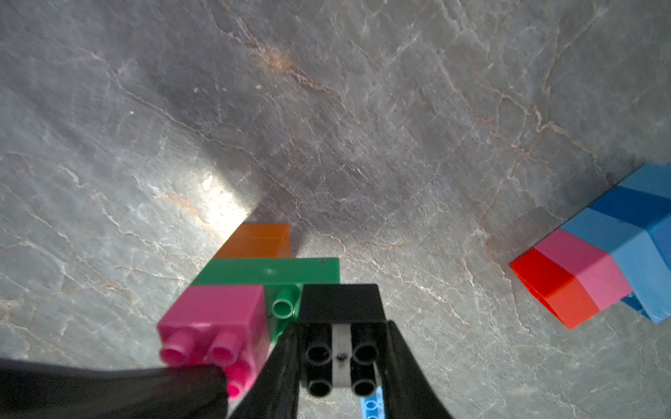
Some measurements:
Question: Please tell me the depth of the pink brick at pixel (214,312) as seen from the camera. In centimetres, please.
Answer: The pink brick at pixel (214,312) is at a depth of 8.5 centimeters.

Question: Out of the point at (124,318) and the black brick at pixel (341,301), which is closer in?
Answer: In the comparison between the point at (124,318) and the black brick at pixel (341,301), the closer to the camera is the black brick at pixel (341,301).

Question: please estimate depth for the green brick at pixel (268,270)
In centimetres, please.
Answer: The camera depth at the green brick at pixel (268,270) is 10.6 centimeters.

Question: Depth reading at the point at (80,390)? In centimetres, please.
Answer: The camera depth at the point at (80,390) is 6.1 centimeters.

